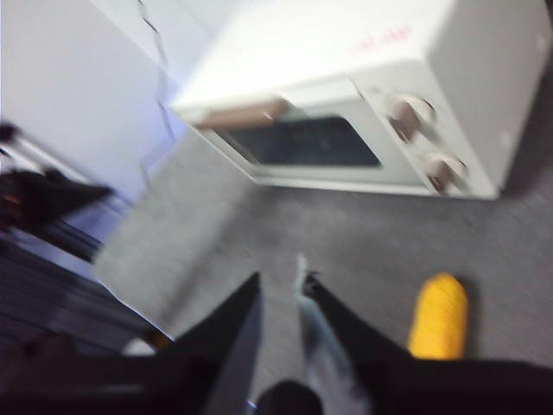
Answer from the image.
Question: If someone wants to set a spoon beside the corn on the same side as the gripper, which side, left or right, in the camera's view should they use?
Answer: left

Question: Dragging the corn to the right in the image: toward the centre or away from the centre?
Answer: away from the centre

